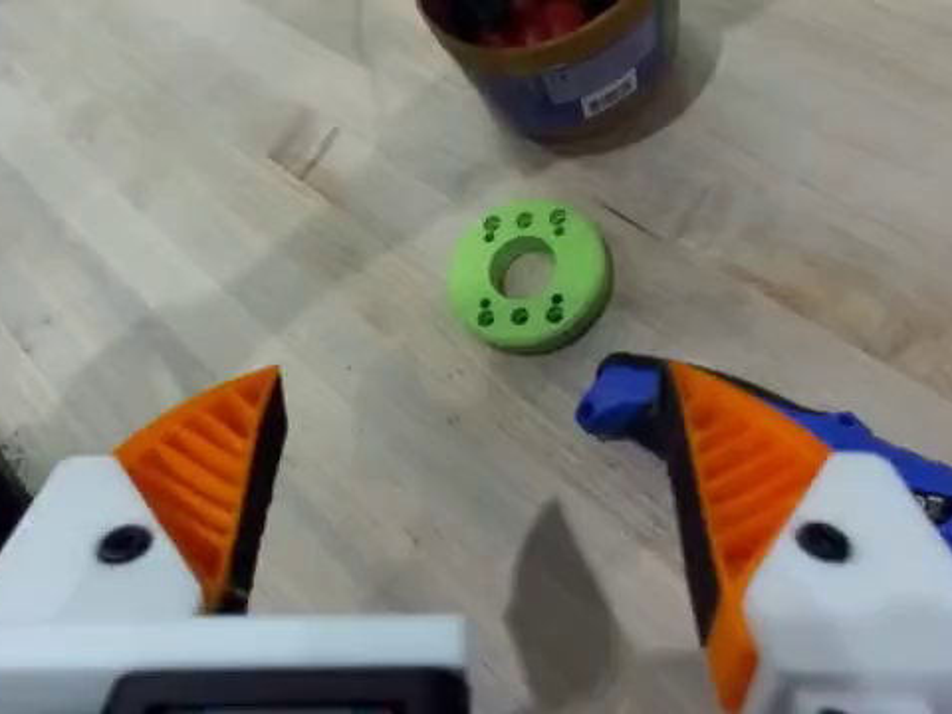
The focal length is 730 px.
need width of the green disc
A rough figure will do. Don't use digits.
Nine centimetres

